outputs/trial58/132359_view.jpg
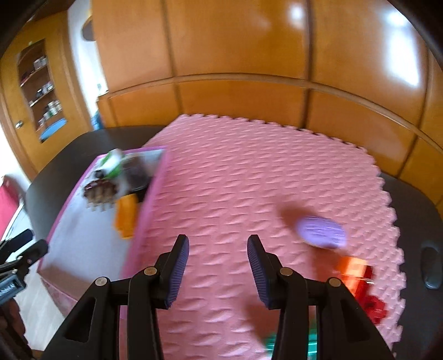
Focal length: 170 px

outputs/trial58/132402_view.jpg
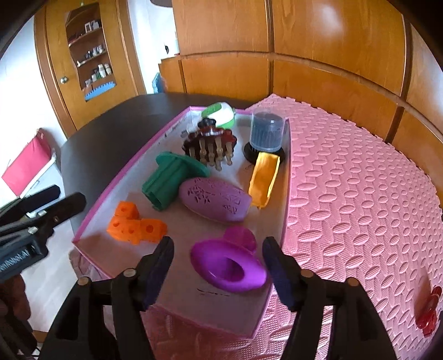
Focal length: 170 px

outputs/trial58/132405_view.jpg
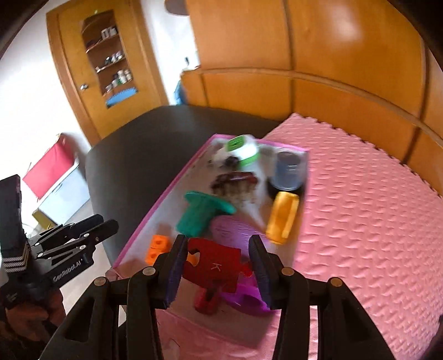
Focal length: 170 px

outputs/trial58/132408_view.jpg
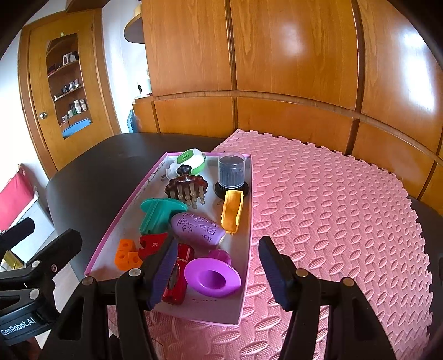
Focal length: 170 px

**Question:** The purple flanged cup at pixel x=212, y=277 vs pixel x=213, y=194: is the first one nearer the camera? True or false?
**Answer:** true

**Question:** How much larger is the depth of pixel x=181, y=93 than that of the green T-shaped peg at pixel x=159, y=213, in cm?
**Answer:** The range offset of pixel x=181, y=93 beyond the green T-shaped peg at pixel x=159, y=213 is 33.3 cm.

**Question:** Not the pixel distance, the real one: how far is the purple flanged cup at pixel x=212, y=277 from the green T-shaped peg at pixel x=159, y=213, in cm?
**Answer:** The real-world distance between the purple flanged cup at pixel x=212, y=277 and the green T-shaped peg at pixel x=159, y=213 is approximately 11.0 cm.

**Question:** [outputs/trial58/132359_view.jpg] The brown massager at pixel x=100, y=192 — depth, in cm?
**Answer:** Measured from the camera, the brown massager at pixel x=100, y=192 is 21.8 cm away.

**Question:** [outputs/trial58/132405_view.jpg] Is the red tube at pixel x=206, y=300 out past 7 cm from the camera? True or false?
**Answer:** true

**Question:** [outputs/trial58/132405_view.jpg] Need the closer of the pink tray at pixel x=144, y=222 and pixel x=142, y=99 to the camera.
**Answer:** Between the pink tray at pixel x=144, y=222 and pixel x=142, y=99, the one closer to the camera is the pink tray at pixel x=144, y=222.

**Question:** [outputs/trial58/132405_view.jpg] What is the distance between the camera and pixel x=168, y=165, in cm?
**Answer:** Pixel x=168, y=165 has a depth from the camera of 38.9 cm.

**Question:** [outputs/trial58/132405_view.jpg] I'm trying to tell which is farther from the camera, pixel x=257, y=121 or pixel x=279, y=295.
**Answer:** For pixel x=257, y=121 versus pixel x=279, y=295, the deeper object is pixel x=257, y=121.

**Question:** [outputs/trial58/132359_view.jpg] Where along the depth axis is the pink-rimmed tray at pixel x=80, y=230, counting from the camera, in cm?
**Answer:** Seen from the camera, the pink-rimmed tray at pixel x=80, y=230 lies at a depth of 21.8 cm.

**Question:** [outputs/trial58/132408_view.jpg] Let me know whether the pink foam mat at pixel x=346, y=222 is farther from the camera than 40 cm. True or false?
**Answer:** false

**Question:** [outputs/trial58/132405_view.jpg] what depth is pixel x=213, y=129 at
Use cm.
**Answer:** The depth of pixel x=213, y=129 is 48.4 cm.

